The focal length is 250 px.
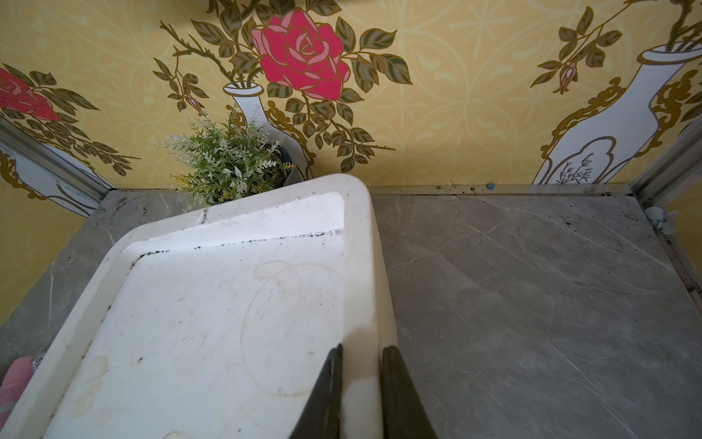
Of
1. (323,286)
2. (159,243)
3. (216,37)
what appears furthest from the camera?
(216,37)

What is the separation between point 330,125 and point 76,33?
0.36 meters

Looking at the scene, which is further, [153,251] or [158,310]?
[153,251]

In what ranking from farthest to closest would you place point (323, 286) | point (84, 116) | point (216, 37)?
point (84, 116)
point (216, 37)
point (323, 286)

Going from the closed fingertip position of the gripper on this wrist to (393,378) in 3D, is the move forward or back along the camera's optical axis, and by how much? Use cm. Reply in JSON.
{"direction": "back", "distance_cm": 1.8}

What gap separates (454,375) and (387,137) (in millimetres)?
340

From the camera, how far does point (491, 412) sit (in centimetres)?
28.3

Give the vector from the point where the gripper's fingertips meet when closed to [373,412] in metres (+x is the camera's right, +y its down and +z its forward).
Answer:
(0.004, 0.005, -0.017)

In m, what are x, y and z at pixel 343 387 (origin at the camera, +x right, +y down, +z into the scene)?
(-0.005, 0.052, 0.085)

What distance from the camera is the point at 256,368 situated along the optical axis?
123 mm

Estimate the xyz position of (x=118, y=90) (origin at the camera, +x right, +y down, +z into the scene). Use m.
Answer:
(-0.395, -0.204, 0.408)

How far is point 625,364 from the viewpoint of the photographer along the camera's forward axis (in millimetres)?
287

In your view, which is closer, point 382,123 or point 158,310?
point 158,310

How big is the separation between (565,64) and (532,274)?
253mm

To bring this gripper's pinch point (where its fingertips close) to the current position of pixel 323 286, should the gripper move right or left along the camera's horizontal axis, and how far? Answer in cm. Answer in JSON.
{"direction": "left", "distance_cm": 2.0}

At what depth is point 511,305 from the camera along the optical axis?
335 millimetres

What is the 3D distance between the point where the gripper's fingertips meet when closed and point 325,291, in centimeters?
4.7

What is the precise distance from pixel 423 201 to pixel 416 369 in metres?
0.25

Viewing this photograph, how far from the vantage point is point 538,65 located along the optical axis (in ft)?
1.00

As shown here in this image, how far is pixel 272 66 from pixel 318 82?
6.7 cm

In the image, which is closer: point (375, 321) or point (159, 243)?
point (375, 321)

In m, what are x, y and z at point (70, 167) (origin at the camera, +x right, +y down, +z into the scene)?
(-0.640, -0.117, 0.550)

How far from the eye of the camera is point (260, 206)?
16.0 cm

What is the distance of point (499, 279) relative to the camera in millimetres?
355

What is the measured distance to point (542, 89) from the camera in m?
0.33

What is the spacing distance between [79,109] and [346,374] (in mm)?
656
